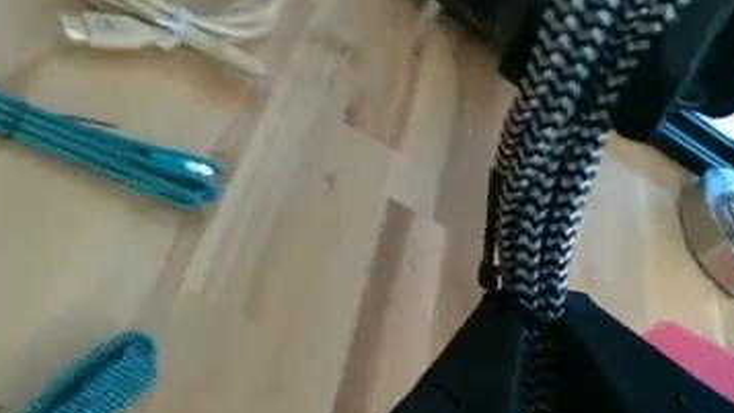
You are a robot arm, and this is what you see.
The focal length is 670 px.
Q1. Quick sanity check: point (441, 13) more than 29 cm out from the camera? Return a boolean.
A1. True

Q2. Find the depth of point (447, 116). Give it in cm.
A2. 48.9

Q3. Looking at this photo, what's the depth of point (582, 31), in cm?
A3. 7.7

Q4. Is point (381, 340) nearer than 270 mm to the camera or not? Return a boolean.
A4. False

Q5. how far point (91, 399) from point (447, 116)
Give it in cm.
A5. 30.4

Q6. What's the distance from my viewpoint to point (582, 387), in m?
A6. 0.078

